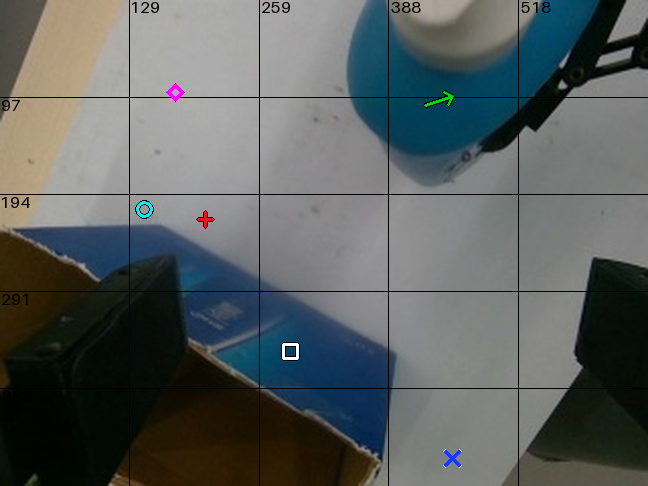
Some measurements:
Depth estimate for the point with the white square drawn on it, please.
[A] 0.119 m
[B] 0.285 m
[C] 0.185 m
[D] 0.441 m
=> B
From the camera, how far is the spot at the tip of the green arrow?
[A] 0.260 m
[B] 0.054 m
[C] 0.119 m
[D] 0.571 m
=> C
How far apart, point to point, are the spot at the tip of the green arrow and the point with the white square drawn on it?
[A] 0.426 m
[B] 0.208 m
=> B
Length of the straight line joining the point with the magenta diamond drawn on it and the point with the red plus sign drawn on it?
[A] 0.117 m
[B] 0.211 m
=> A
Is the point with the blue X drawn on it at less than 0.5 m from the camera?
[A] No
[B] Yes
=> B
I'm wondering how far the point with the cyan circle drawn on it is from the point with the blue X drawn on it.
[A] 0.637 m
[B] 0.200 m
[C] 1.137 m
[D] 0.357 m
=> D
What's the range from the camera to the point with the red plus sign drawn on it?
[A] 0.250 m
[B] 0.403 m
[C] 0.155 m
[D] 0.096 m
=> B
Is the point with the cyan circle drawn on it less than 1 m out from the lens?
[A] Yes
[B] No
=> A
